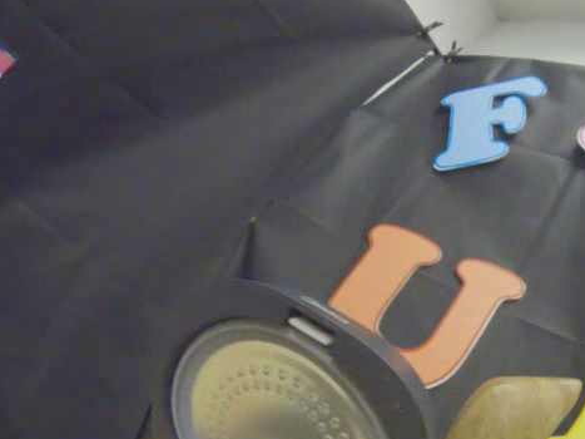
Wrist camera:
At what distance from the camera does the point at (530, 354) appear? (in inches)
19.3
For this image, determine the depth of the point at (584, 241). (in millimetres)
560
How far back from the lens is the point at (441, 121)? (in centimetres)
99.7
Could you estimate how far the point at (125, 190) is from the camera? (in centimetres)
89.9
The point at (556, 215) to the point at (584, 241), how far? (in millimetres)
85
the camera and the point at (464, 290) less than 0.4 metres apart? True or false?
false
